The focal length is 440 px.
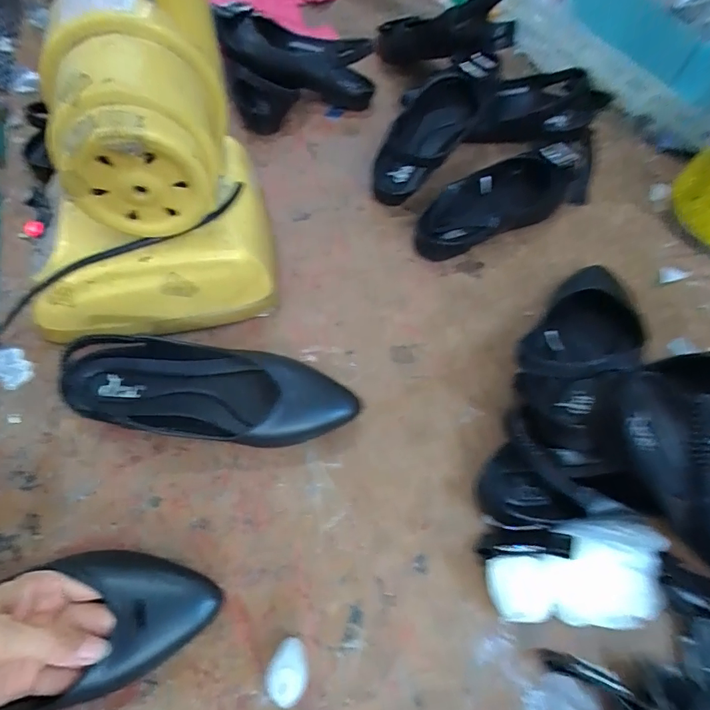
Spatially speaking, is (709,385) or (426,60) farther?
(426,60)

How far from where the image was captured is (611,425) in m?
0.304

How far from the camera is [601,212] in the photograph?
1.681 ft

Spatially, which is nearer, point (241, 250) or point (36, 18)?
point (241, 250)

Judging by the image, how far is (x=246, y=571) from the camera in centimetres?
32.0

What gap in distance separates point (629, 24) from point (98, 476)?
0.842 m

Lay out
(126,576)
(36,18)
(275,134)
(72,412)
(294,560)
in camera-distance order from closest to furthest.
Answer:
1. (126,576)
2. (294,560)
3. (72,412)
4. (275,134)
5. (36,18)

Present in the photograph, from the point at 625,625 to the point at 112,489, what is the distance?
39.0cm

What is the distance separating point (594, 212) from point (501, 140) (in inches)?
5.74

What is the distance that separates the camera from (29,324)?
39.9 centimetres

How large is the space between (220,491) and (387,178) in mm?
380

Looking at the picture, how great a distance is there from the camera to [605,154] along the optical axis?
551 mm

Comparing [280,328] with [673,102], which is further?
[673,102]

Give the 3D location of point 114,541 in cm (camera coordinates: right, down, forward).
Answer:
(-17.9, 13.9, 32.4)

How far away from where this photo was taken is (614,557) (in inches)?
12.00

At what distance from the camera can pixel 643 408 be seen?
29.9 centimetres

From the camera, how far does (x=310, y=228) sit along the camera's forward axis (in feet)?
1.593

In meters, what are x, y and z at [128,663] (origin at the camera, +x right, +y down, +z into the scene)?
(-0.141, 0.192, 0.271)

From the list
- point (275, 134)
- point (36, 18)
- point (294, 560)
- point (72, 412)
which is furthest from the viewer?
point (36, 18)

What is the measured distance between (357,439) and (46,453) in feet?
0.828

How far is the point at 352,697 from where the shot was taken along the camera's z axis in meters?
0.288

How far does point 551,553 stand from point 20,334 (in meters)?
0.475

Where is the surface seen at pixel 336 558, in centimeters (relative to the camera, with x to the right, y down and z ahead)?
(-1.4, 15.3, 32.8)
